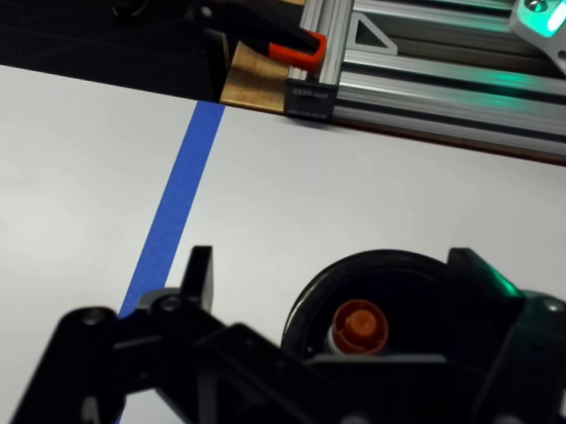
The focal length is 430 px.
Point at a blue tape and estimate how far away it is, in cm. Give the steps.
Pixel: (171, 215)
Edges: (158, 206), (187, 217)
Apparent size = √((187 - 158)² + (217 - 206)²) = 31 px
True size ≈ 2.3 cm
Depth = focal length × true size / apparent size = 430 × 2.3 / 31 = 31.9 cm
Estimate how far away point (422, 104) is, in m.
0.307
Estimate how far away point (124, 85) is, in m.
0.368
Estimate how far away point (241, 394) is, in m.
0.084
